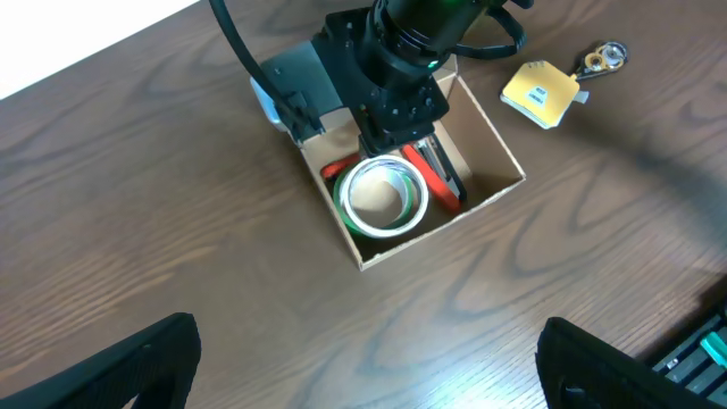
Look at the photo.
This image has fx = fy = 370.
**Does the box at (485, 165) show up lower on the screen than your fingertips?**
no

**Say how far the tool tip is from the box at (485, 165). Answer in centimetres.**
37.2

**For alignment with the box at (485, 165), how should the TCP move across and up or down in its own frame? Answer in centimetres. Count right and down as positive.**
14.0, 7.5

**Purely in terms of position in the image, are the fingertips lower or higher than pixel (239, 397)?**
higher

